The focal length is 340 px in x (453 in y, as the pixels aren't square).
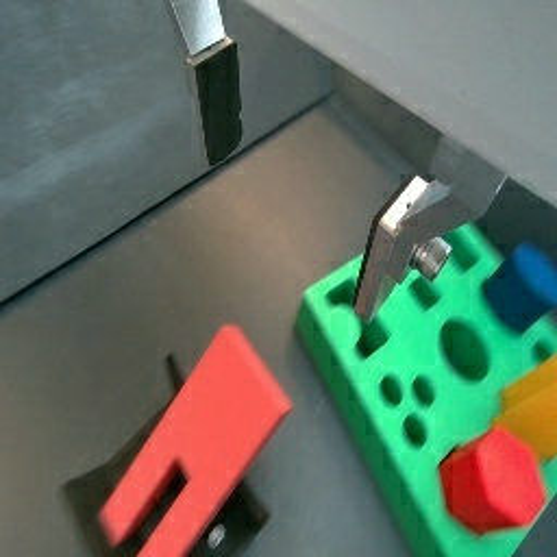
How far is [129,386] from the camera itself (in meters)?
0.329

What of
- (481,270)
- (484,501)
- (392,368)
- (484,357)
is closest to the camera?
(484,501)

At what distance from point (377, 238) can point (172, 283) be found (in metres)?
0.305

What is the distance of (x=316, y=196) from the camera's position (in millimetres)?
468

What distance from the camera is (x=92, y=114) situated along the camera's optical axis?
374 mm

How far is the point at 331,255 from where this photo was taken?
1.410 feet

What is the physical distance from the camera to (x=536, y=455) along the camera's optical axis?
278 millimetres

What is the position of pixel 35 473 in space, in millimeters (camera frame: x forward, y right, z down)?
(288, -202, 125)

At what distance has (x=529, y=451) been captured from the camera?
24.9cm

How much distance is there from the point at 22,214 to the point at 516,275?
0.498 meters

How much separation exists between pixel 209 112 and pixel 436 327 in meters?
0.293

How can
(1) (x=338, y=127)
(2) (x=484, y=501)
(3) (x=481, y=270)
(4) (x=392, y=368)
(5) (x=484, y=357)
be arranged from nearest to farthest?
(2) (x=484, y=501)
(4) (x=392, y=368)
(5) (x=484, y=357)
(3) (x=481, y=270)
(1) (x=338, y=127)

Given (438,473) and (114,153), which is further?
(114,153)

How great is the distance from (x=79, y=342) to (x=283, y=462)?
222mm

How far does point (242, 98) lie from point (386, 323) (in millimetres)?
303

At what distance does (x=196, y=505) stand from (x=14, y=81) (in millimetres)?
351

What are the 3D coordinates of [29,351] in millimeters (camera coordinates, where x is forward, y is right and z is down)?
(330, -238, 54)

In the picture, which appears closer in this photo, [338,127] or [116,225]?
[116,225]

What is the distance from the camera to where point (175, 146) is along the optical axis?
0.426m

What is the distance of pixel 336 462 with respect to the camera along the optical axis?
326 mm

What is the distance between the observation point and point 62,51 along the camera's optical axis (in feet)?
1.167

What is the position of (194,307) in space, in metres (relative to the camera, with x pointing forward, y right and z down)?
(0.374, -0.085, 0.024)
